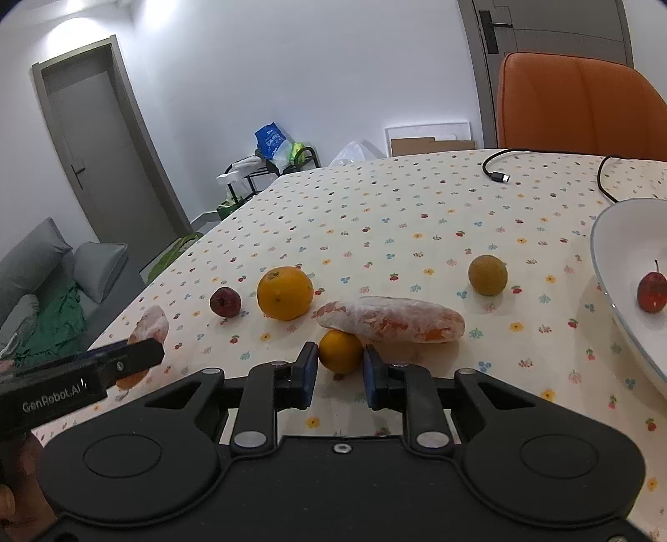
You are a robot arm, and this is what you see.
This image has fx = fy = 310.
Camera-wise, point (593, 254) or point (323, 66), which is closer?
Point (593, 254).

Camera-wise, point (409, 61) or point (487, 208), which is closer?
Point (487, 208).

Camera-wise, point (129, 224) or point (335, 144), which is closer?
Point (335, 144).

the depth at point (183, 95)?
~1.87 meters.

